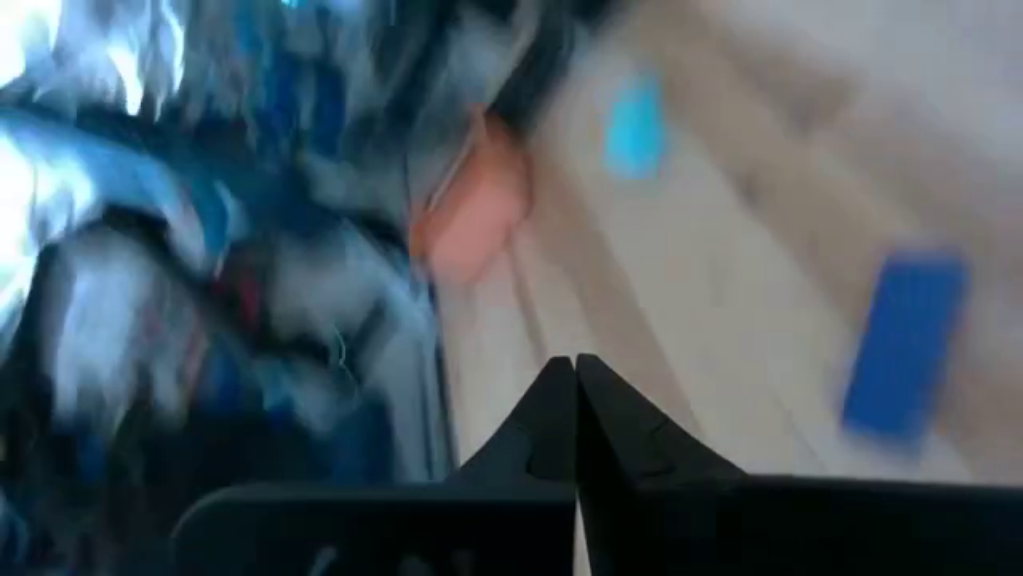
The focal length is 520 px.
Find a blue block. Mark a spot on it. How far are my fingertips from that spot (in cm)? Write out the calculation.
Where the fingertips would meet: pixel (568, 379), depth ≈ 10.9 cm
Blue block: pixel (905, 346), depth ≈ 19.8 cm
Ahead = object depth - fingertip depth = 19.8 - 10.9 = 8.9 cm
Right of the fingertips ≈ 14.0 cm
Down from the fingertips ≈ 0.3 cm
Distance = √(ahead² + right² + down²) = √(8.9² + 14.0² + 0.3²) = 16.6 cm
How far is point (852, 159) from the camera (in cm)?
23.7
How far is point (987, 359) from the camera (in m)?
0.178
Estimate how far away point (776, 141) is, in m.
0.273
